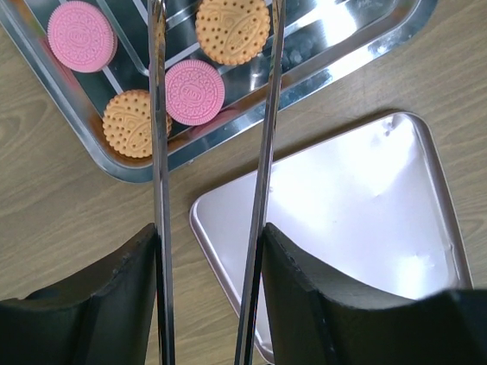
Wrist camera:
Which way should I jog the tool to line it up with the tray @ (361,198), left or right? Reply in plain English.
Compared with the jaws, the tray @ (361,198) is off to the right.

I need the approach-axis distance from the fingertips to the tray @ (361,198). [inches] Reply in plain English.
Looking down the gripper's axis, the fingertips are behind the tray @ (361,198) by 3.1 inches.

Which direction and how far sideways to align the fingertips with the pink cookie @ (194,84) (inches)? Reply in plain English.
The TCP must translate sideways to align with the pink cookie @ (194,84), by 0.4 inches left.

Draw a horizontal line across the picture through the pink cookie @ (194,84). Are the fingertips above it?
No.

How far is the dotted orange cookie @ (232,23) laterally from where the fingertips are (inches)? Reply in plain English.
The lateral offset of the dotted orange cookie @ (232,23) from the gripper fingertips is 0.6 inches right.

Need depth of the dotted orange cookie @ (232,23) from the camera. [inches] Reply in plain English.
The dotted orange cookie @ (232,23) appears at a camera distance of 8.5 inches.

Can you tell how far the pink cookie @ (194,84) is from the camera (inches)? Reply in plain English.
The distance between the lens and the pink cookie @ (194,84) is 9.2 inches.

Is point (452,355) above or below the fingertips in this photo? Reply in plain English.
In the photo, point (452,355) is below the fingertips.

